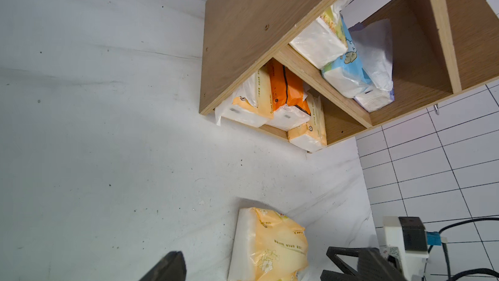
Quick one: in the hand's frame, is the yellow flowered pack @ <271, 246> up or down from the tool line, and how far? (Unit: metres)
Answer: 0.17 metres down
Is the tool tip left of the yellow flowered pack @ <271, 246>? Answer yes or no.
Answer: Yes
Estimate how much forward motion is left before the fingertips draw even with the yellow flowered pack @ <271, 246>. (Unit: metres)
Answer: ~0.13 metres
